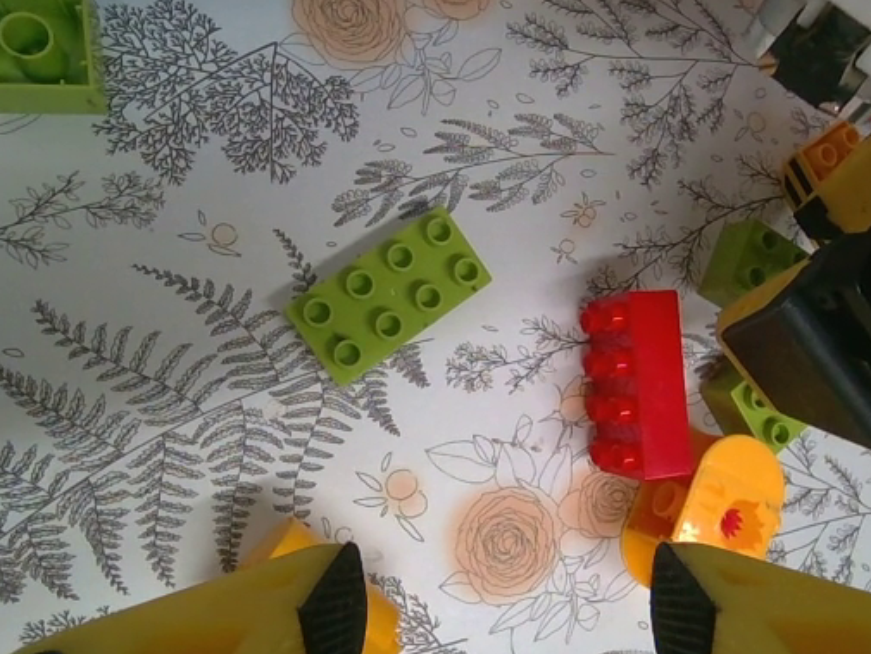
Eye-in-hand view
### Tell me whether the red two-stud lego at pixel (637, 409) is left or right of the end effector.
right

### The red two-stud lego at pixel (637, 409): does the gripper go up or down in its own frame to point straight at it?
down

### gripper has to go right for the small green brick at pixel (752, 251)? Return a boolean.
True

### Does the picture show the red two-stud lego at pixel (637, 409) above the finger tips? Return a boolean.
True

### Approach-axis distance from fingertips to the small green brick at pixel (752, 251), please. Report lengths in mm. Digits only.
177

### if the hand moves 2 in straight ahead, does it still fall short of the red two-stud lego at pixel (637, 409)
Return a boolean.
True

